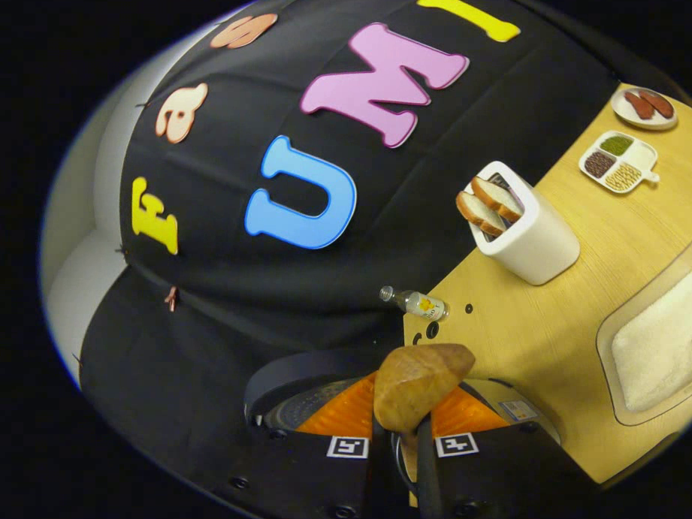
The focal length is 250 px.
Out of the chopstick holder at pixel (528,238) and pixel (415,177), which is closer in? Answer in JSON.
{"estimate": "chopstick holder at pixel (528,238)"}
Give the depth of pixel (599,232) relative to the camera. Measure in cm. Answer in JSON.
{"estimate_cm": 23.7}
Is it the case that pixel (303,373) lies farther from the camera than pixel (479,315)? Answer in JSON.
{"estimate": false}
